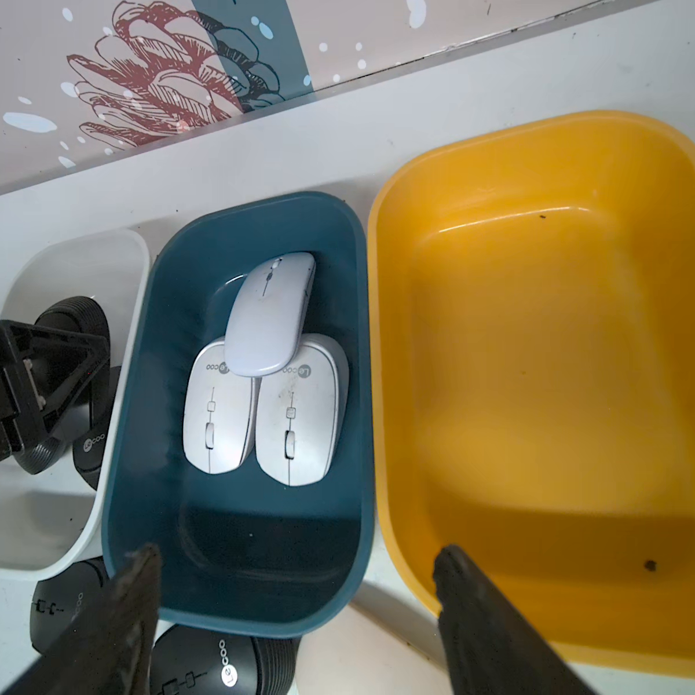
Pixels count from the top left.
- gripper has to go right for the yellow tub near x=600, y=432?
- yes
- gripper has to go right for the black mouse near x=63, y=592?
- no
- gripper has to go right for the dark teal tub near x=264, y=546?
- no
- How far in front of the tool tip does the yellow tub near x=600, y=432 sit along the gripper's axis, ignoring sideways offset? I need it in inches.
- Looks like 4.4 in.
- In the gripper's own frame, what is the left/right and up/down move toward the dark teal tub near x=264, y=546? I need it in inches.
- It's 0.9 in left and 5.5 in down in the gripper's frame.
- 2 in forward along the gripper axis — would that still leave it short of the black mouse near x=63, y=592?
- yes
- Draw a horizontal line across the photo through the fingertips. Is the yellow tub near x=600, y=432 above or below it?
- The yellow tub near x=600, y=432 appears above the fingertips in the photo.
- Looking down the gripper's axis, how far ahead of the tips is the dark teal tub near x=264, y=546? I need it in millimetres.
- 113 mm more.
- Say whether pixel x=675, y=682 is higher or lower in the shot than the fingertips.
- In the shot, pixel x=675, y=682 appears lower than the fingertips.
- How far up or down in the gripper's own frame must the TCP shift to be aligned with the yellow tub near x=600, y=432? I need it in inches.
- For the arm to point straight at the yellow tub near x=600, y=432, its up/down shift in the end effector's frame is 2.0 in down.
